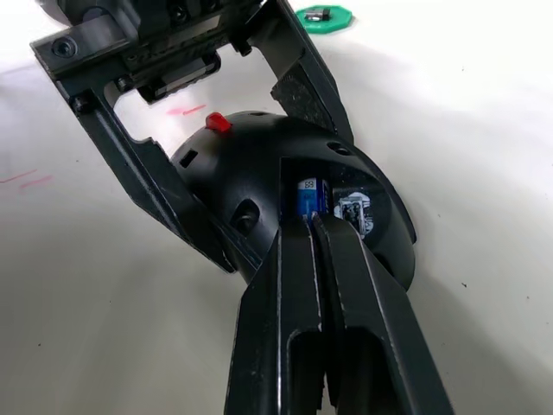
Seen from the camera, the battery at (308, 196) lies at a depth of 9.9 centimetres.
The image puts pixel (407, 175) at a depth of 12.8 centimetres.
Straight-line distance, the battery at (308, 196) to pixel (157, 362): 6.4 centimetres.
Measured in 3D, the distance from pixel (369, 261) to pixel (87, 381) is 8.5 centimetres.
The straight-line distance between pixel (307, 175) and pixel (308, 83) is 4.2 centimetres.
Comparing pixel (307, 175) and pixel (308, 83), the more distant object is pixel (308, 83).
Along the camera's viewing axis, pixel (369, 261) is 6.8 centimetres out.
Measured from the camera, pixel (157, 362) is 9.4 centimetres away.
